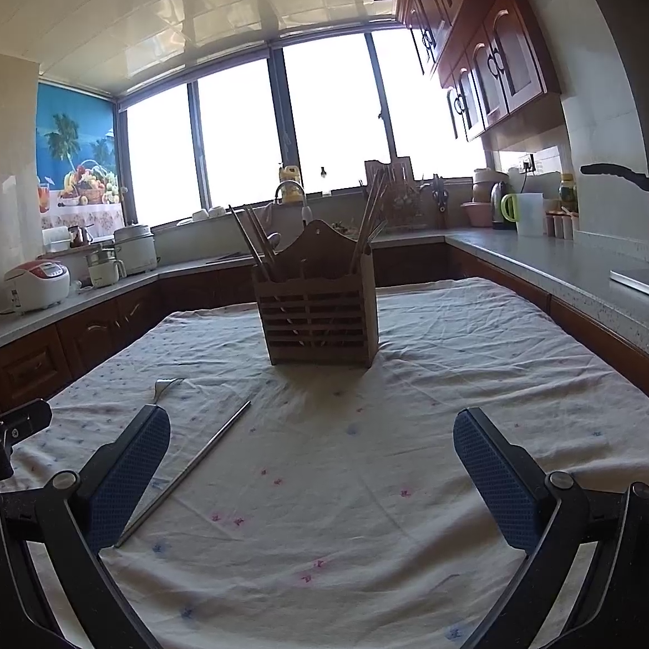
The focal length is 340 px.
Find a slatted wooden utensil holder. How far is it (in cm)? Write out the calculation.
Location: (319, 317)
Opposite edges: (309, 223), (320, 363)
Span in the image = sqrt((320 - 309)**2 + (363 - 223)**2) = 140 px
Actual span ~ 19.2 cm
Depth = focal length * actual span / span in the image = 340 * 19.2 / 140 = 46.6 cm
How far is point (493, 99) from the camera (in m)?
1.069
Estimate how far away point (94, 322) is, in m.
1.213
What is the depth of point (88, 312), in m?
1.186
